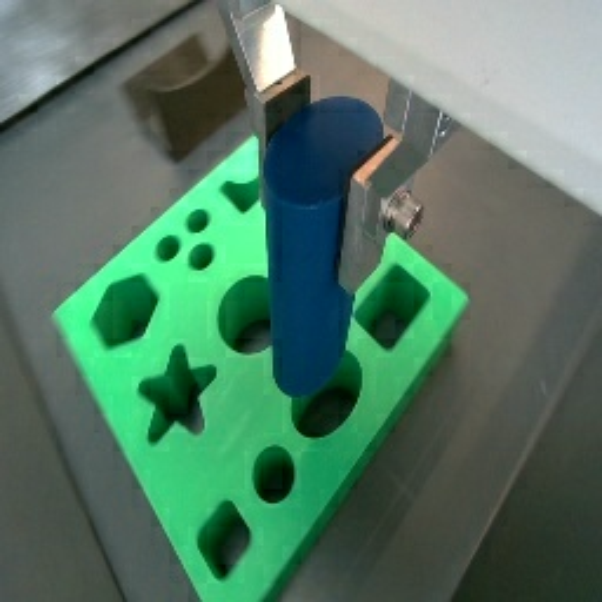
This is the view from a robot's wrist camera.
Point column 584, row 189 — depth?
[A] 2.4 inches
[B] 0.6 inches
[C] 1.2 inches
A
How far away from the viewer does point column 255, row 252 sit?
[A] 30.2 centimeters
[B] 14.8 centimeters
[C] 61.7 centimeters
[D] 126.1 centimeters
A
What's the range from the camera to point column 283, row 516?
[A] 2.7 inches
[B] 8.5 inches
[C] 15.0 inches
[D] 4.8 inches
B
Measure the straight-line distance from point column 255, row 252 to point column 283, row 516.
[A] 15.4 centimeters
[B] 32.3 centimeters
A
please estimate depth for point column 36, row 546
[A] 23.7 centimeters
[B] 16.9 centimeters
A
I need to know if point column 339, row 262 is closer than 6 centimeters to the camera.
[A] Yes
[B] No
B
